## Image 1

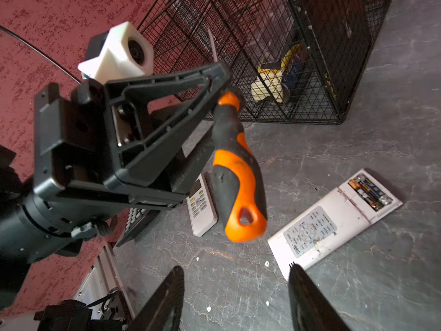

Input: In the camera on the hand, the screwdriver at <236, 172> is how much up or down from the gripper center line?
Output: Up: 4.3 cm.
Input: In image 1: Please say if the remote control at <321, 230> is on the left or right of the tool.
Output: Right.
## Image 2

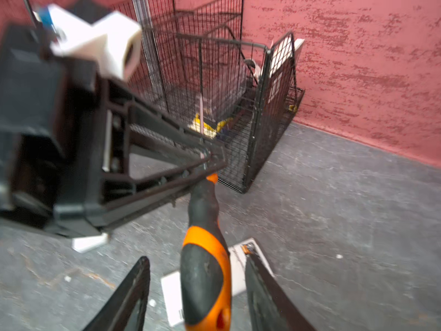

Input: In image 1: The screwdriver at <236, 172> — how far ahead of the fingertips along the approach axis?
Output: 1.9 cm.
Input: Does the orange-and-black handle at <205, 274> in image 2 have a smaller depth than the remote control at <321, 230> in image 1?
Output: Yes.
